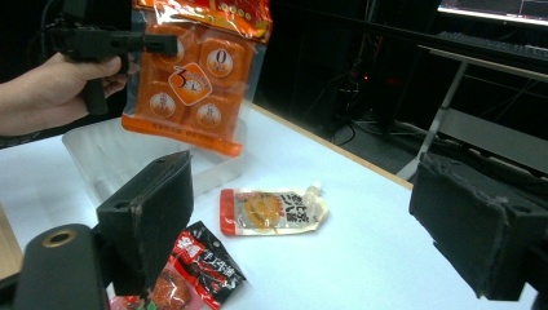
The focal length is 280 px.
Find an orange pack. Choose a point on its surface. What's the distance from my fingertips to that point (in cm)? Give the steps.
Where the fingertips would meet: pixel (295, 170), depth ≈ 11.2 cm
Orange pack: pixel (193, 87), depth ≈ 40.4 cm
Ahead = object depth − fingertip depth = 40.4 − 11.2 = 29.2 cm
Right of the fingertips ≈ -12.4 cm
Down from the fingertips ≈ -10.3 cm
Straight-line distance = √(ahead² + right² + down²) = √(29.2² + (-12.4)² + (-10.3)²) = 33.4 cm
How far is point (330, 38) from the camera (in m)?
1.531
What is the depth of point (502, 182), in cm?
160.7
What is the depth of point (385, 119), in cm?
179.9
